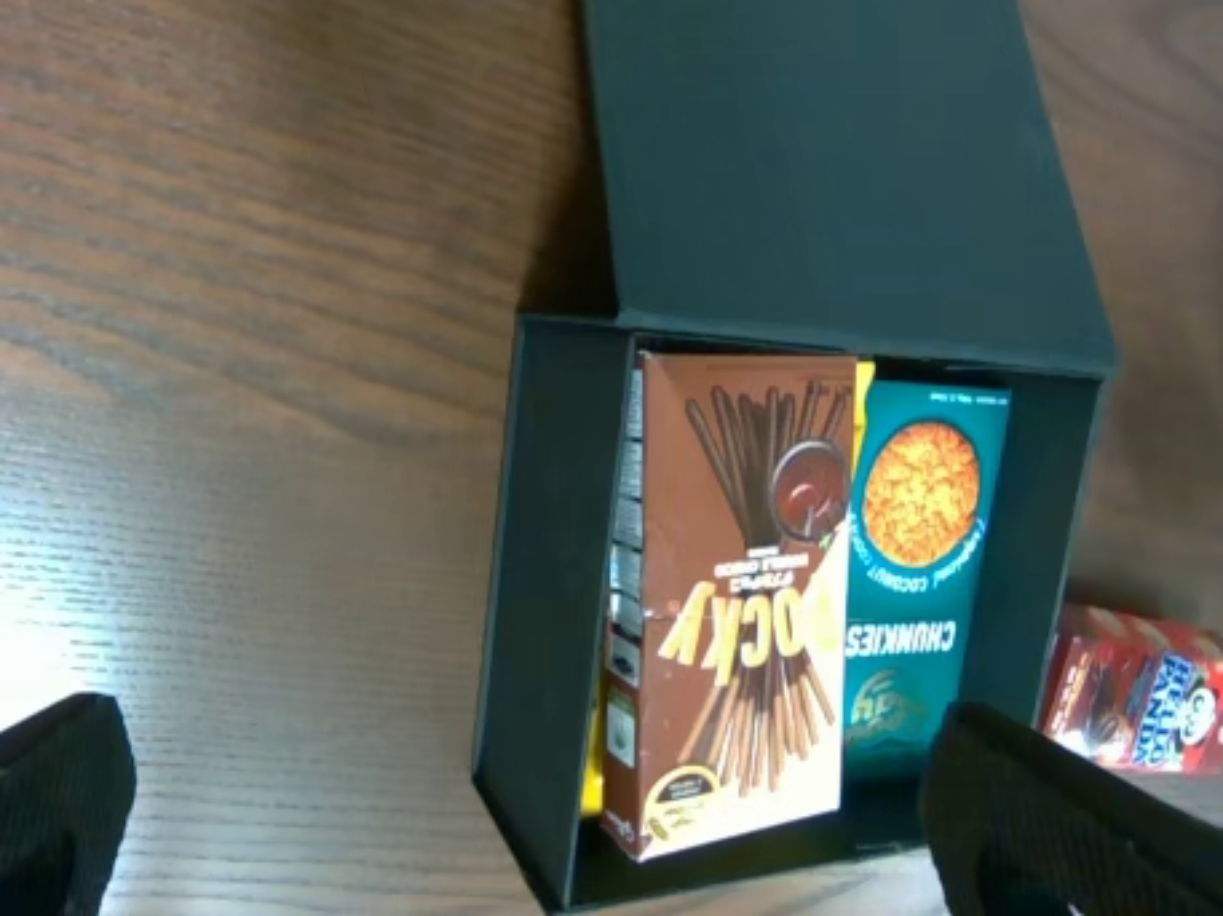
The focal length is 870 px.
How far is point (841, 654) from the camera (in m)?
0.276
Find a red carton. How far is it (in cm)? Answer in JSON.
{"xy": [1141, 711], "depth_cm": 41.1}
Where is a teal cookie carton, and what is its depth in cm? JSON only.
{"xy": [932, 424], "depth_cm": 33.0}
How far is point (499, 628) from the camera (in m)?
0.320
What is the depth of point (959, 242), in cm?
29.3
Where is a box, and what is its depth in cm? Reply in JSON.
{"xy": [844, 220], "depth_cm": 27.5}
